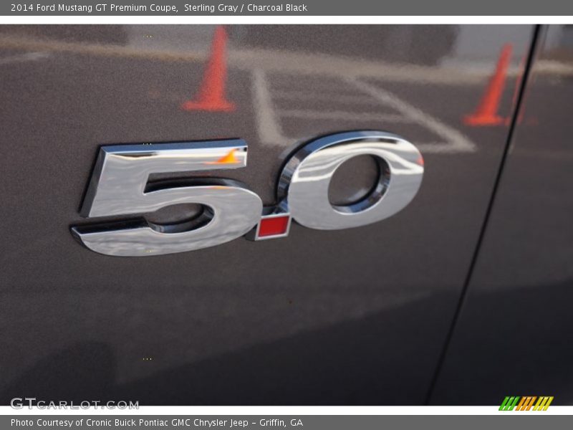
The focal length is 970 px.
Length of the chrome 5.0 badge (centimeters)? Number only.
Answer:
13
